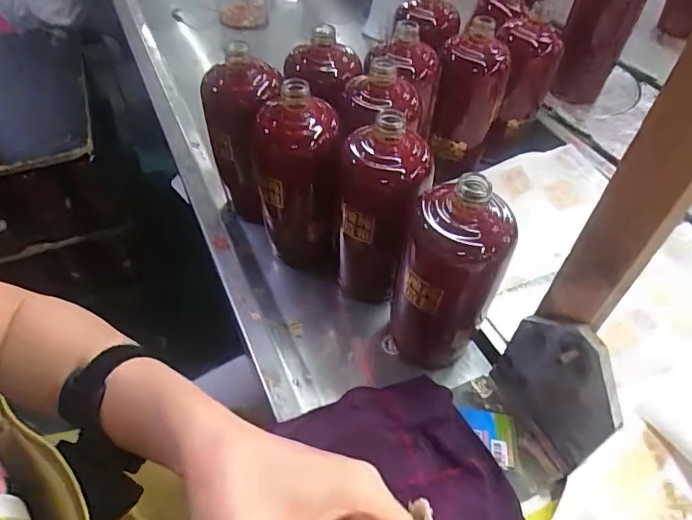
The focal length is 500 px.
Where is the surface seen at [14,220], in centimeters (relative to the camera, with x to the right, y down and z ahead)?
(-70.2, -8.4, 106.4)

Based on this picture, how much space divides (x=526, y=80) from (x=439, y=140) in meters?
0.16

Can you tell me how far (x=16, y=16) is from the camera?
1.45 metres

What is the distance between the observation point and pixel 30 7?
54.93 inches

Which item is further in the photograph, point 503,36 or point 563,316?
point 503,36

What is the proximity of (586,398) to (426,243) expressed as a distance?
0.16m

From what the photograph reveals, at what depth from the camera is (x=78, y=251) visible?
1.14m

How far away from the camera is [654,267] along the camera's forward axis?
524 mm

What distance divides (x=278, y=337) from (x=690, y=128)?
0.36 m

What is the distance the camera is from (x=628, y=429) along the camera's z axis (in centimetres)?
40.3

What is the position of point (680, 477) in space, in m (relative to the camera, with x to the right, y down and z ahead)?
(0.261, 0.169, 0.391)

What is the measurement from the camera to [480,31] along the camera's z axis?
0.55 m

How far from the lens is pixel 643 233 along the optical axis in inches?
11.21

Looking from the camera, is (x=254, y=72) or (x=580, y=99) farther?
(x=580, y=99)

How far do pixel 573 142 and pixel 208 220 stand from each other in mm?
458

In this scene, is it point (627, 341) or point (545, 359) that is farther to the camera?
point (627, 341)

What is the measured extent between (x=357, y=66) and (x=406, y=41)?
57 mm

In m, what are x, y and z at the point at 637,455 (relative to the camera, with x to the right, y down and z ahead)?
(0.230, 0.155, 0.396)

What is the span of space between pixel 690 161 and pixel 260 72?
1.209 ft

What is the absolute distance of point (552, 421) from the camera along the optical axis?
39.4 cm

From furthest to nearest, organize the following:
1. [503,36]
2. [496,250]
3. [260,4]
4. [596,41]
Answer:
[260,4] > [596,41] > [503,36] > [496,250]

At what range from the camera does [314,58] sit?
511 millimetres

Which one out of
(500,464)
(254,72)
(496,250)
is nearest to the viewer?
(496,250)
